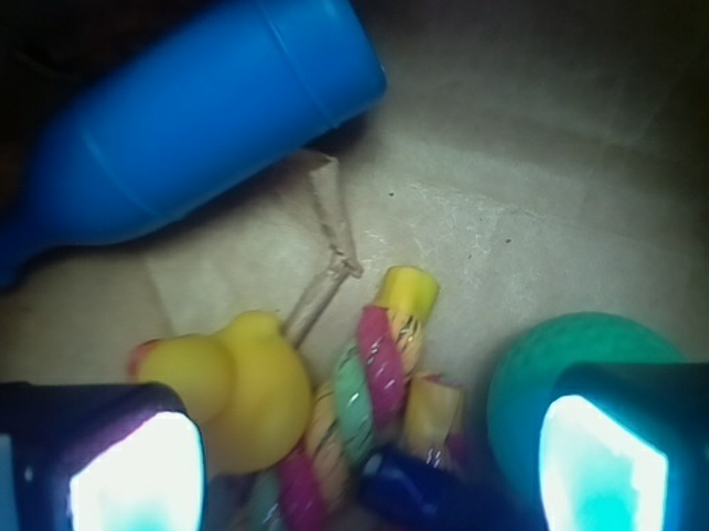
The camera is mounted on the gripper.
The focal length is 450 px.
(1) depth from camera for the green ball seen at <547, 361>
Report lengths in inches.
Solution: 3.5 inches from the camera.
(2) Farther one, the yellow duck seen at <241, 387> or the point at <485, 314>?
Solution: The point at <485, 314> is farther.
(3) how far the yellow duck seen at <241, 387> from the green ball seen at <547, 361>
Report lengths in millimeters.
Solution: Best guess: 62 millimeters.
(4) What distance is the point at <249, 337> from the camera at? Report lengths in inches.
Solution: That's 3.8 inches.
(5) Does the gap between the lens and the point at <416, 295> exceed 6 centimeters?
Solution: Yes
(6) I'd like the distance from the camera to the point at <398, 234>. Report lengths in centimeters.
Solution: 11.5 centimeters or so.
